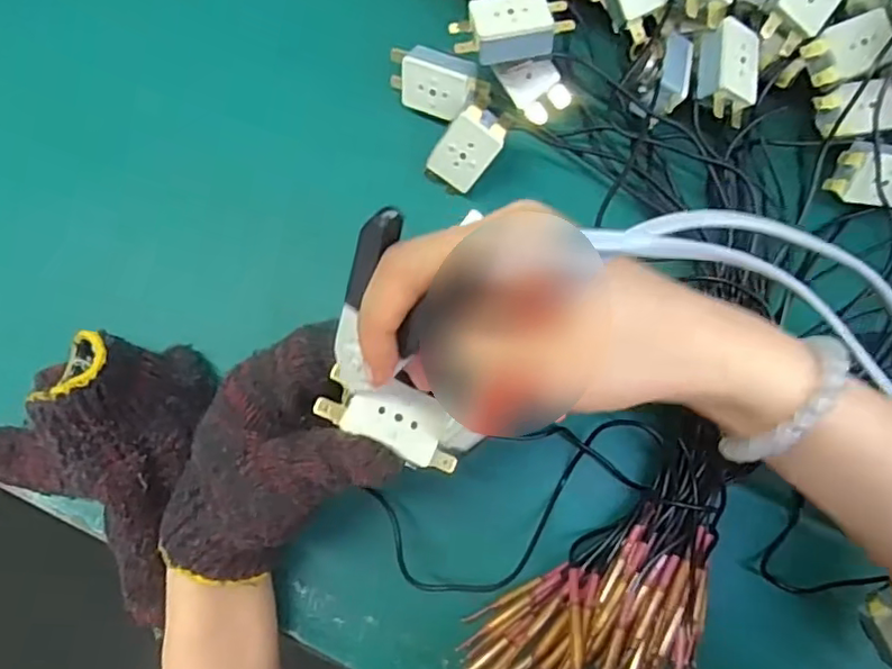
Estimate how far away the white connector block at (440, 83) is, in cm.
36.6
